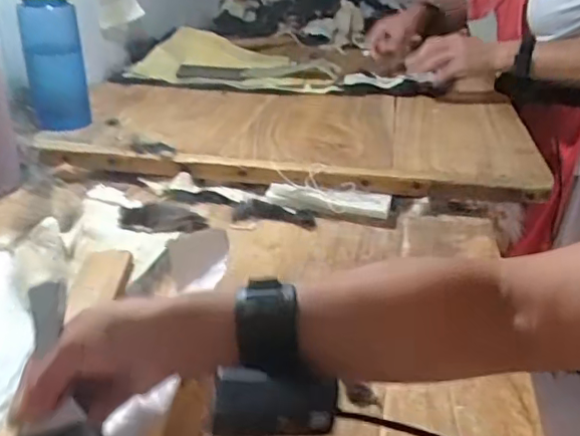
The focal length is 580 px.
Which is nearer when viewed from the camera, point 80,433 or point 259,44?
point 80,433

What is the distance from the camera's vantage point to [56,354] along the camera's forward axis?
1.127ft

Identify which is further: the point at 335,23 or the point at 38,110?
the point at 335,23

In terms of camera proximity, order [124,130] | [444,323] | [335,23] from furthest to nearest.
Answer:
[335,23]
[124,130]
[444,323]

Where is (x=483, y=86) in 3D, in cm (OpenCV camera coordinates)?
(33.7, -22.8, 100.5)

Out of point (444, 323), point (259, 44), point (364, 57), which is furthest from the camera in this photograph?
point (259, 44)

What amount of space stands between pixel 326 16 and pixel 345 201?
99.7 centimetres

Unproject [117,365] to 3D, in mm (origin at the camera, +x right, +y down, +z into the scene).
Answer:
(-105, 90, 354)

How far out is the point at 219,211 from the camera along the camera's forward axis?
693 mm

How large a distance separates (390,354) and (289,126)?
591 millimetres

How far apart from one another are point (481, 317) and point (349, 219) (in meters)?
0.361

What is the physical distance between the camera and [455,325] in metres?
0.330

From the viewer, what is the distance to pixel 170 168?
2.426ft

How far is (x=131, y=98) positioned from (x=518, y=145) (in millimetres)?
641

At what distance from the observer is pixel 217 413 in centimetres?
31.7

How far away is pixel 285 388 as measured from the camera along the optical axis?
32.5cm

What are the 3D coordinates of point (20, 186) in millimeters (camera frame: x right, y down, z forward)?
(-348, -41, 745)

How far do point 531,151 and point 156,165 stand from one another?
495 millimetres

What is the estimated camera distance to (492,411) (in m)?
0.426

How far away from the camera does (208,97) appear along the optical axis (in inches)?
39.71

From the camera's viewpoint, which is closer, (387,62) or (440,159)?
(440,159)

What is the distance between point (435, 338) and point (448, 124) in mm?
596

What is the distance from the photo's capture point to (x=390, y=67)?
119.9 centimetres
